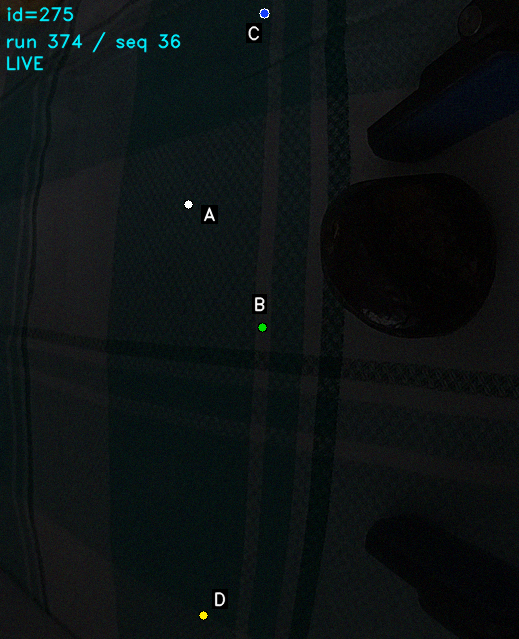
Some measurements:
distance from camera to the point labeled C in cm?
14.1 centimetres
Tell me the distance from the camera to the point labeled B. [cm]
13.9 centimetres
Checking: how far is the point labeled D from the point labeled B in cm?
11.4 centimetres
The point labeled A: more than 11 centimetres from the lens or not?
yes
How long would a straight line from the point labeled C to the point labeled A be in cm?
7.8 centimetres
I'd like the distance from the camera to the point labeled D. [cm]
14.9 centimetres
